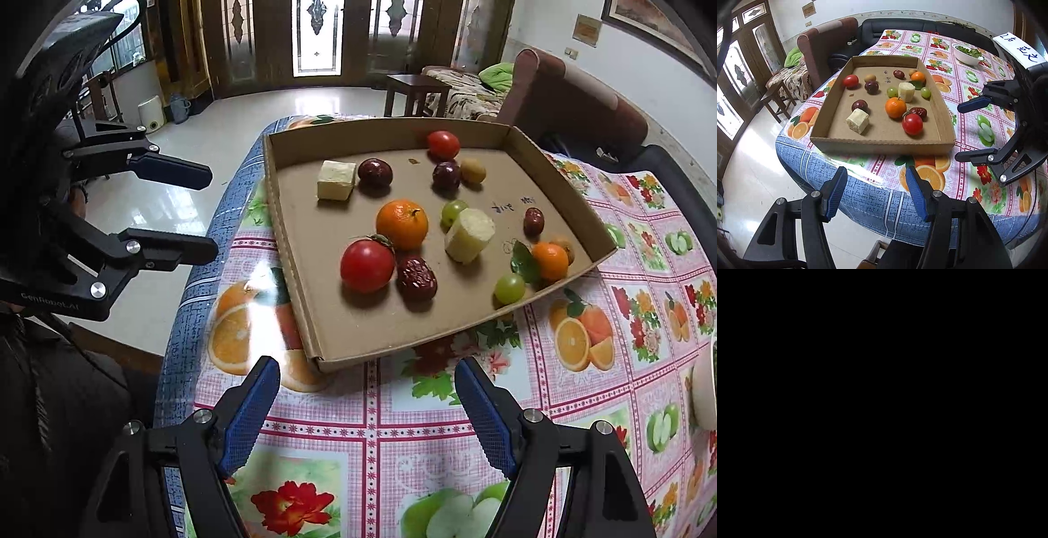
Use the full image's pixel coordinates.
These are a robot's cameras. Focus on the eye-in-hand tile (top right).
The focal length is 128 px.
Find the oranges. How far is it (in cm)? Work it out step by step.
Location: (895, 108)
Edges: (888, 116), (901, 100)
Apparent span = √((901 - 888)² + (116 - 100)²) = 21 px
Actual span ≈ 3.5 cm
Depth = focal length · actual span / apparent span = 128 · 3.5 / 21 = 21.3 cm
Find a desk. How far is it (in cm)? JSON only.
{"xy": [965, 128], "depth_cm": 20.4}
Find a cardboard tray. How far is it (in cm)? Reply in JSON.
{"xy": [882, 142], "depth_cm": 15.3}
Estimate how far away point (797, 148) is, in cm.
20.6
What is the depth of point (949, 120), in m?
0.170
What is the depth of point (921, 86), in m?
0.270
